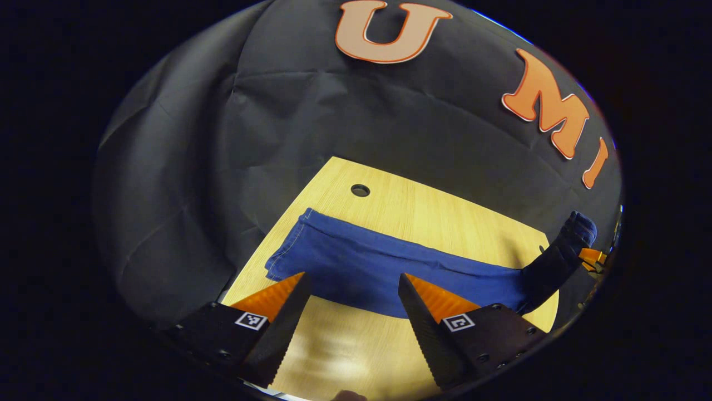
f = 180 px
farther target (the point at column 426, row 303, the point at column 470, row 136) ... point at column 470, row 136
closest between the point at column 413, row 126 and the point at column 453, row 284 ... point at column 453, row 284
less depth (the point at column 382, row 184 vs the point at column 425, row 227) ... point at column 425, row 227
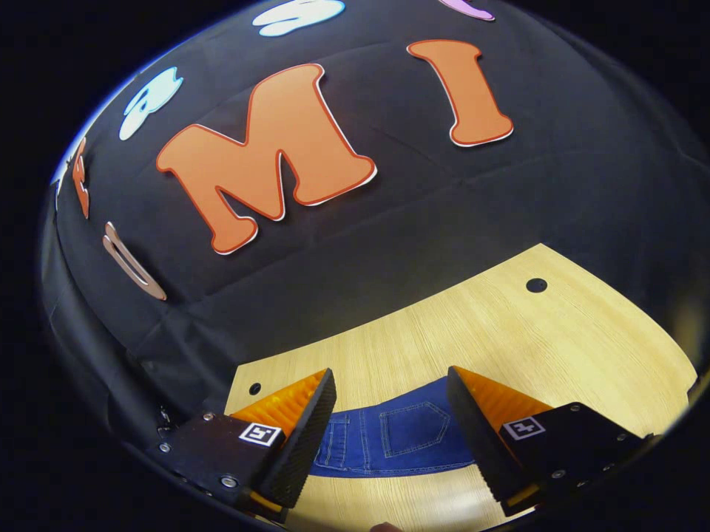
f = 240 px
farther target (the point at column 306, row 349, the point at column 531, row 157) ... point at column 306, row 349
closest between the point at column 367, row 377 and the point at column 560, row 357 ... point at column 560, row 357
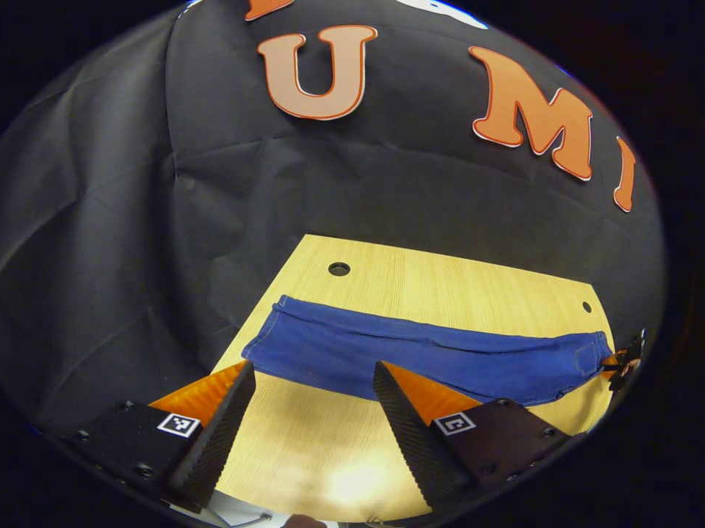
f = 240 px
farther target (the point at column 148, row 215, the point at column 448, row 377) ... point at column 148, row 215
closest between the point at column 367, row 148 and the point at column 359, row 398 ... point at column 359, row 398
